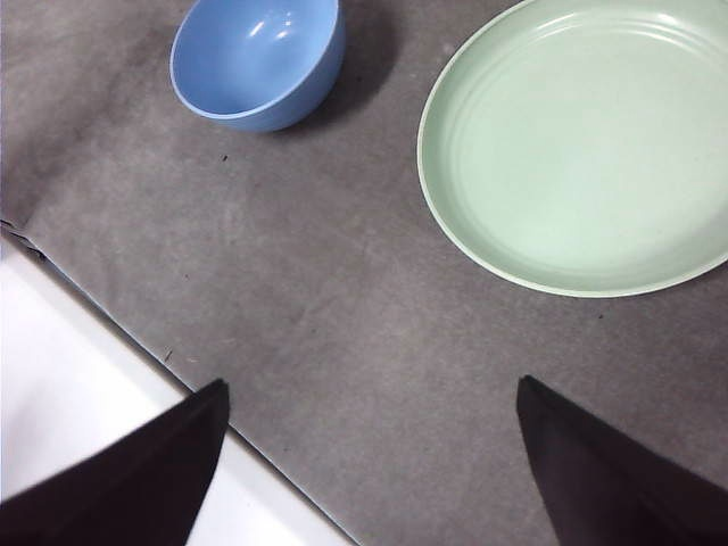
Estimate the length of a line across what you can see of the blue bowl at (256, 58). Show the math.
Real size ≈ 12.8 cm
Opposite edges: (170, 65), (340, 65)
Size in the image = 340 − 170 = 170 px
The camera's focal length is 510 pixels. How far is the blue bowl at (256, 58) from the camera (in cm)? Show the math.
Distance from the camera = focal length × real size ÷ size in the image = 510 × 12.8 ÷ 170 = 38.4 cm
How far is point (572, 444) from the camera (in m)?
0.094
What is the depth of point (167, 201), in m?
0.415
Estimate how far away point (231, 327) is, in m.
0.359
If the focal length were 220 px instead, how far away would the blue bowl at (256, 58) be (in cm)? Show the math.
Distance from the camera = focal length × real size ÷ size in the image = 220 × 12.8 ÷ 170 = 16.6 cm
